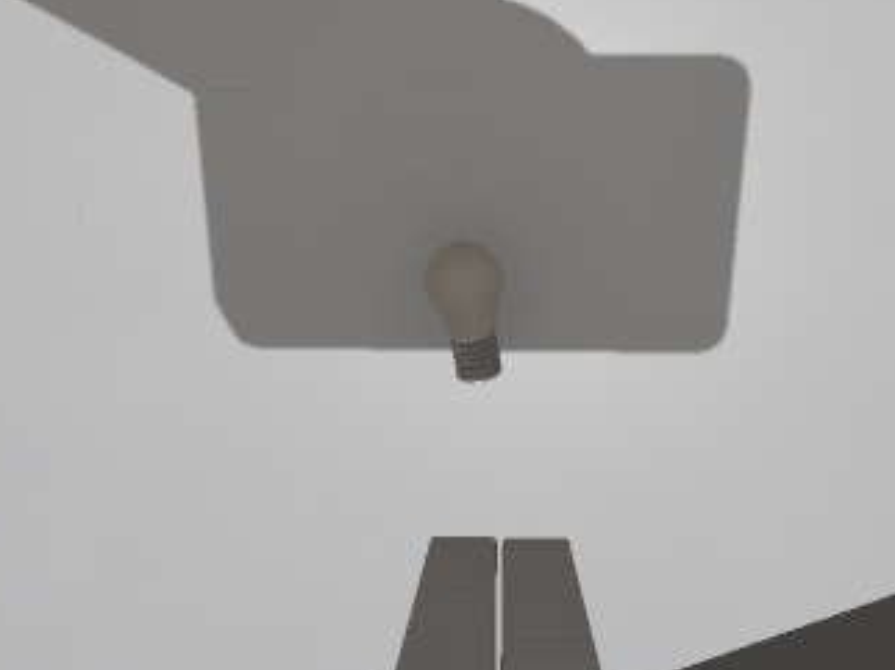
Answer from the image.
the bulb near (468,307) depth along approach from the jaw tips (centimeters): 9.2
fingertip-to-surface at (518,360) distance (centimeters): 11.1
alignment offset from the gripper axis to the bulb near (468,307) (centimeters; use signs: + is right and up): -0.8, +1.5
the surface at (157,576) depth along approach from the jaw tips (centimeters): 11.1
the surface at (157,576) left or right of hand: left
